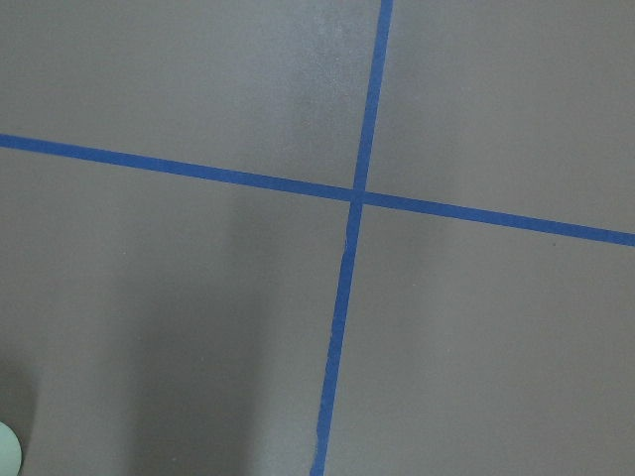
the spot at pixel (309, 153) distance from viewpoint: 37 cm
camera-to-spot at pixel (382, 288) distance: 36 cm
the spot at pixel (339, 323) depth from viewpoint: 35 cm
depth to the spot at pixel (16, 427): 33 cm
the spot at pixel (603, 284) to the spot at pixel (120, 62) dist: 43 cm
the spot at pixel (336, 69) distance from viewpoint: 38 cm
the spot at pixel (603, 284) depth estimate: 37 cm
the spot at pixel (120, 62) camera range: 37 cm
